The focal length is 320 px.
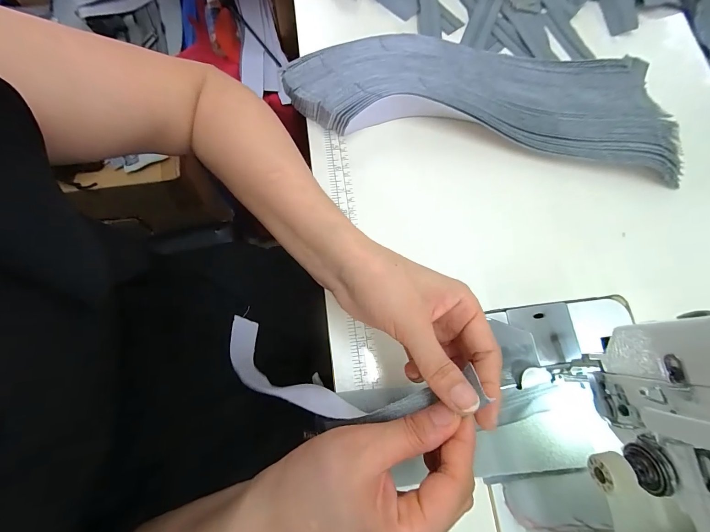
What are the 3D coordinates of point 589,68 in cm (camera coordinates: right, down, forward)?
(26.4, -22.2, 35.7)

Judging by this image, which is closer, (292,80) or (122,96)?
(122,96)

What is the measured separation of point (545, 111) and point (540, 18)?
0.572 feet

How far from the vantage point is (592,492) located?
26.8cm

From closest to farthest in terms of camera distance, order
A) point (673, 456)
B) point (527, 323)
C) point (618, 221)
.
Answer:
point (673, 456), point (527, 323), point (618, 221)

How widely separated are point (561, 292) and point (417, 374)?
0.647 feet

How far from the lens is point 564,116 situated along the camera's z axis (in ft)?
1.138

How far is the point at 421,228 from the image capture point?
0.347 meters

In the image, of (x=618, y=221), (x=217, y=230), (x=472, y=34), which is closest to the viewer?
(x=618, y=221)

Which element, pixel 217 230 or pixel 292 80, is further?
pixel 217 230

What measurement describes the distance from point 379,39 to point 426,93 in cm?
8.2

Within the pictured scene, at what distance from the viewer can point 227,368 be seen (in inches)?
14.24

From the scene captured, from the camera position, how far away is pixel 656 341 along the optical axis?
165 mm

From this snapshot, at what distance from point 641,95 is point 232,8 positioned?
62.4cm

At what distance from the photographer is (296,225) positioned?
23.4 cm

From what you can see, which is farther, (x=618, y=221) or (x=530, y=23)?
(x=530, y=23)

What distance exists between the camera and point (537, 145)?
34.6cm

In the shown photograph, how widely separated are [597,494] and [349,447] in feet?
0.793

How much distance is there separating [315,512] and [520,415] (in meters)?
0.197

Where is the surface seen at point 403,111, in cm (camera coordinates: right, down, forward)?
(5.3, -16.8, 34.7)

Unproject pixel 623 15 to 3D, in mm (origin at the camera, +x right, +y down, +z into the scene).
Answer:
(355, -332, 421)

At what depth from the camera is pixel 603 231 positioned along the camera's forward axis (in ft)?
1.111

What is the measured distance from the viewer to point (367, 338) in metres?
0.297
